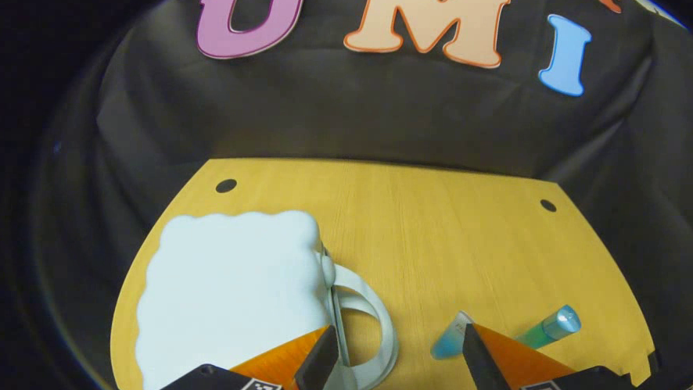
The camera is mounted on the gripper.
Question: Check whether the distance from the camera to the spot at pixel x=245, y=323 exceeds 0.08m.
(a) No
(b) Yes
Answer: b

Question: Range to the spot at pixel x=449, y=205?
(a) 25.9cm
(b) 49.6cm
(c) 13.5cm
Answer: b

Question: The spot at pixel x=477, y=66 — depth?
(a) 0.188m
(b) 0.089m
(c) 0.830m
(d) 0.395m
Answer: d

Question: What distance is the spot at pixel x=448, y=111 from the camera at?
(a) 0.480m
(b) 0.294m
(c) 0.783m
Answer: a

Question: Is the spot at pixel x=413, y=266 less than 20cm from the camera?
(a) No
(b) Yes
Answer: a

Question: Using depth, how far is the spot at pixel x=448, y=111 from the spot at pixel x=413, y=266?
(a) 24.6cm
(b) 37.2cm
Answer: b

